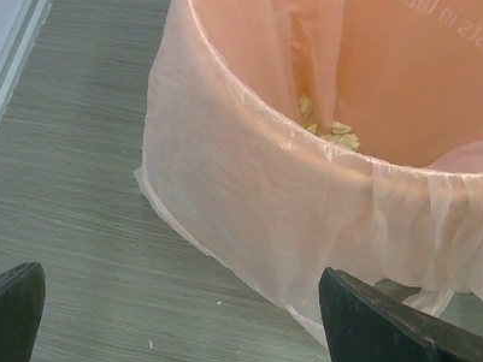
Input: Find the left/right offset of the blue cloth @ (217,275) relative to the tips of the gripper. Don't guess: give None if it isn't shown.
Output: None
